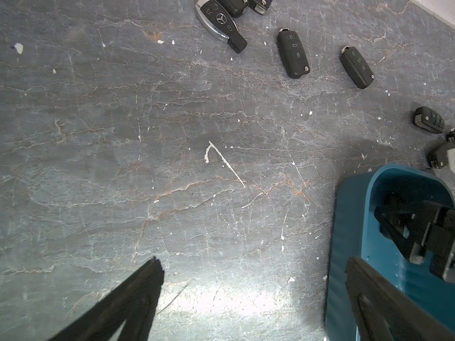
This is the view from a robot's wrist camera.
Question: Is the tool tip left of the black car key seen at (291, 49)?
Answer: Yep

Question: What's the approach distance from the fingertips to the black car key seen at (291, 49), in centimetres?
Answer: Estimated 24.3 centimetres.

